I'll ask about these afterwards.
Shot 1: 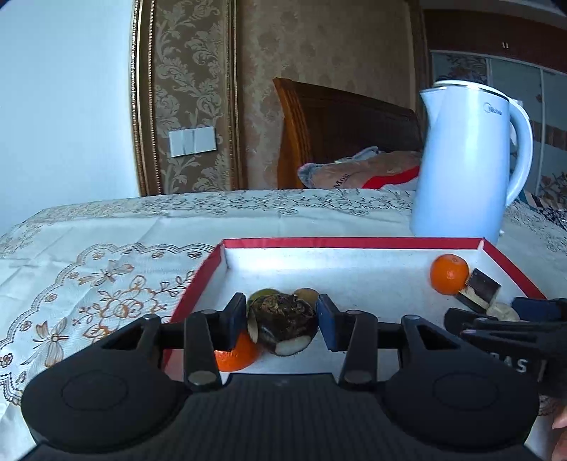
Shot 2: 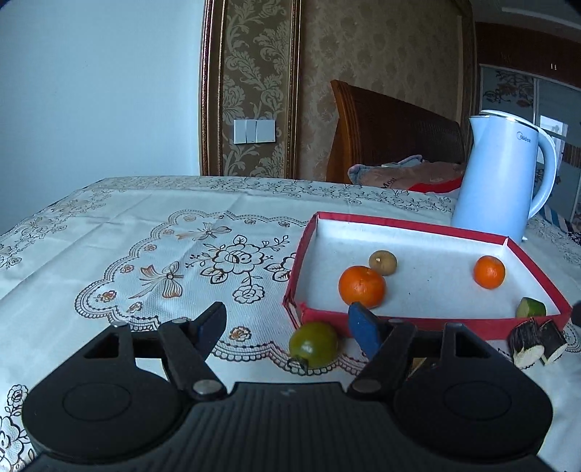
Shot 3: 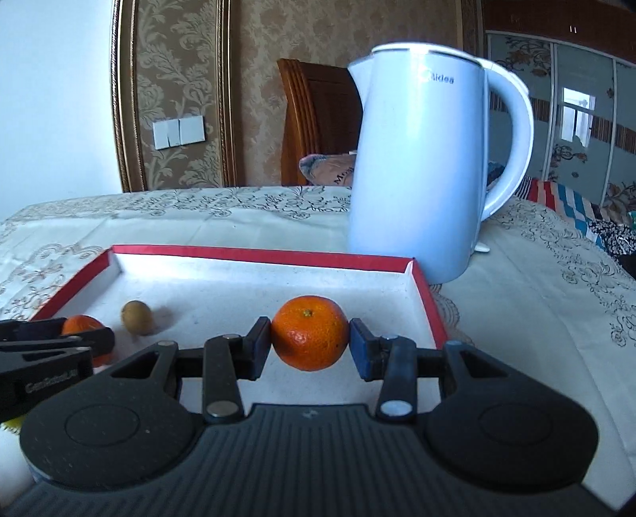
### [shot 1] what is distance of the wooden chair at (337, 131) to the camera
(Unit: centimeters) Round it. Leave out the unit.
129

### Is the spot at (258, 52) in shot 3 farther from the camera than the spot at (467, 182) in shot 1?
yes

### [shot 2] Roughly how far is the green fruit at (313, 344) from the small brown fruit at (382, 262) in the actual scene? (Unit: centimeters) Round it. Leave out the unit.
15

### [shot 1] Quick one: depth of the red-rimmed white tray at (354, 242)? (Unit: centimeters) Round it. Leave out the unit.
27

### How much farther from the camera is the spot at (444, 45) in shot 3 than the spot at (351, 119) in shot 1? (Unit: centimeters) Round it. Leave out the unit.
36

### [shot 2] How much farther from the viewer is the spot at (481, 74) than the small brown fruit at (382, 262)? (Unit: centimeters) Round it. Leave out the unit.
211

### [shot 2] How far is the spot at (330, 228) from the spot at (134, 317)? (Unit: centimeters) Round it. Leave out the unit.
27

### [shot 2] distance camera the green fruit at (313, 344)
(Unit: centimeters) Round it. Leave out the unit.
17

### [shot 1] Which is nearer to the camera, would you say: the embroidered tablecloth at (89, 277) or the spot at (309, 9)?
embroidered tablecloth at (89, 277)

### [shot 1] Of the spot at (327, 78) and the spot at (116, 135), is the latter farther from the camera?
no

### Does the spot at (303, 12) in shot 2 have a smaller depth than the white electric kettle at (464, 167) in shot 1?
no

